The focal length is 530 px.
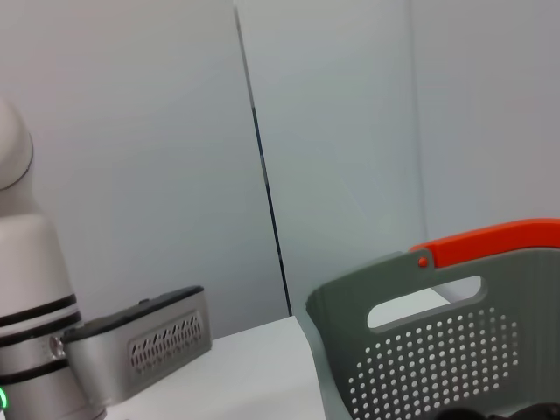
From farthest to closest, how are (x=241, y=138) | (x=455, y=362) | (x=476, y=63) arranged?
(x=241, y=138)
(x=476, y=63)
(x=455, y=362)

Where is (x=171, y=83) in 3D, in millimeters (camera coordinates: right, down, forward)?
(-143, -164, 672)

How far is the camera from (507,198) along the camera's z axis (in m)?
0.620

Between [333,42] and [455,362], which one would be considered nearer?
[455,362]

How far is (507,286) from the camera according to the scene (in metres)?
0.483

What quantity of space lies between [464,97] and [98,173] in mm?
468

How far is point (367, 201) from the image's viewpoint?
79.2 centimetres

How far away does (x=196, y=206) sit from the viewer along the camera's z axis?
737mm

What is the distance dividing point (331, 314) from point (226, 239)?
1.171 ft

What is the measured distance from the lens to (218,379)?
640 millimetres

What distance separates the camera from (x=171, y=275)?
76.2 cm

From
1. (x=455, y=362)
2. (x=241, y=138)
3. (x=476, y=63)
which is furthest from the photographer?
(x=241, y=138)

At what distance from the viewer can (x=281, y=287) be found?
31.90 inches

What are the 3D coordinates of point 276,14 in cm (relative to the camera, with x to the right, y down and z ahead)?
(-1.0, -25.1, 67.1)

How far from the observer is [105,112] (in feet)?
2.183

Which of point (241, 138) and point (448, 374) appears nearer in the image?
point (448, 374)

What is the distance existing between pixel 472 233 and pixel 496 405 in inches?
7.01

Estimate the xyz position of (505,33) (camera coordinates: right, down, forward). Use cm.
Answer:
(22.7, -18.6, 55.2)

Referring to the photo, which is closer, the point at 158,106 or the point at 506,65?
the point at 506,65

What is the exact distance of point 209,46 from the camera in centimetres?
66.7

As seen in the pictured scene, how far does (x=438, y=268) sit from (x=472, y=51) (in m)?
0.284

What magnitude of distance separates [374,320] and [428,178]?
22.3 centimetres

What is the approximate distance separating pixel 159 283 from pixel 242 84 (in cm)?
30.5
